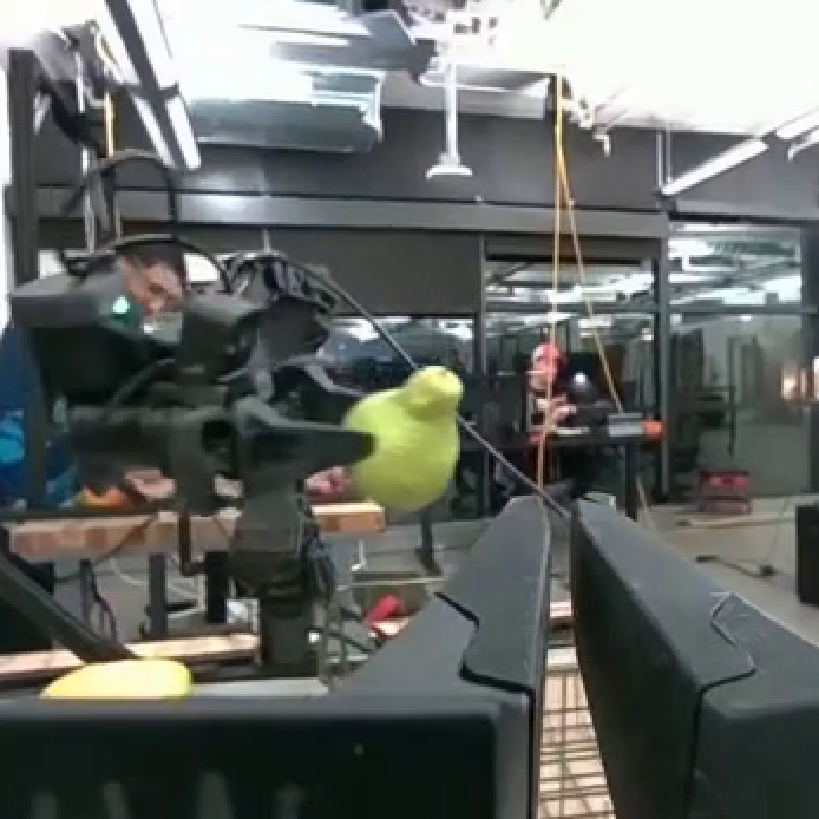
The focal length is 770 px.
(1) How far in front of the end effector tip, along its axis, is the yellow-green pear? Give it in centimeters. Spell it out.
Solution: thirty-four centimetres
(2) The gripper needs to line up with the yellow-green pear; what side-to-side move does that take? Give it in centimeters. Spell it out.
Solution: left seven centimetres
